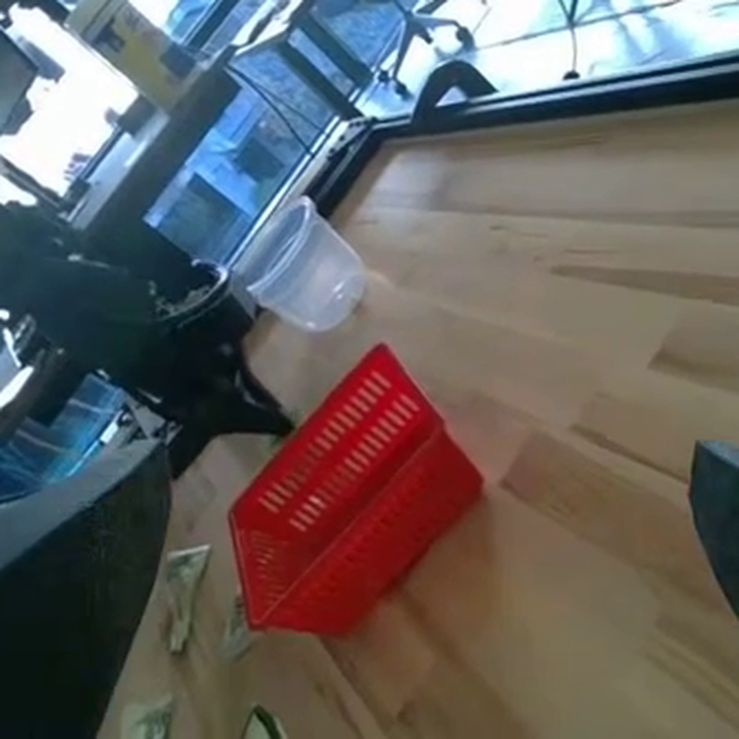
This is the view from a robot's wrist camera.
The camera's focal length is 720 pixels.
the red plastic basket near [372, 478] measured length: 16.8 cm.
